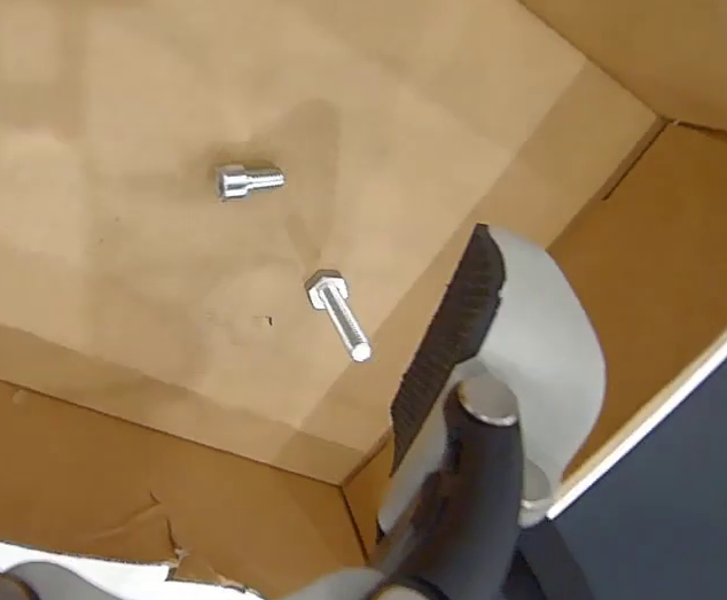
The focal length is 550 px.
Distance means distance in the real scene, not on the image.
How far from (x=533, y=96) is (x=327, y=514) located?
0.19 m

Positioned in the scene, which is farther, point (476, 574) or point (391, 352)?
point (391, 352)

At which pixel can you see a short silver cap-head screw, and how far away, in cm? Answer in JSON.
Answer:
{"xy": [249, 181], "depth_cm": 17.1}

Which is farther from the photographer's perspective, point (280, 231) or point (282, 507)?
point (282, 507)

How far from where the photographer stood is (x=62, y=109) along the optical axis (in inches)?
5.68

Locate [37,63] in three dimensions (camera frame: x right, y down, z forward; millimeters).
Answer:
(-93, -68, 135)

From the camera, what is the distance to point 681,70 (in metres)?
0.17

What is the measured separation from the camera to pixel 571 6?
0.16 metres

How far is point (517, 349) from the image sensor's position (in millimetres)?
99

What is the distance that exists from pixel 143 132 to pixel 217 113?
0.02m

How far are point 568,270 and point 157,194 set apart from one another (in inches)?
6.09

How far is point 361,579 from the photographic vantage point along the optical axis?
0.07 metres

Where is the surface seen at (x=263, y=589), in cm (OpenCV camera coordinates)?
(-3.7, 10.4, 20.0)

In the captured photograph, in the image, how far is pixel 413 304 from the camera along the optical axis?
229mm

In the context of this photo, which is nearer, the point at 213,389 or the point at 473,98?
the point at 473,98

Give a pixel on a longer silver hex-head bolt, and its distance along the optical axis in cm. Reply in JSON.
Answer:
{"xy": [341, 314], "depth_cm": 19.3}

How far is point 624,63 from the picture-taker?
186mm

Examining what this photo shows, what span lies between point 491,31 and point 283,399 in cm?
15.8

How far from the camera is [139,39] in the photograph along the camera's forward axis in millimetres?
142
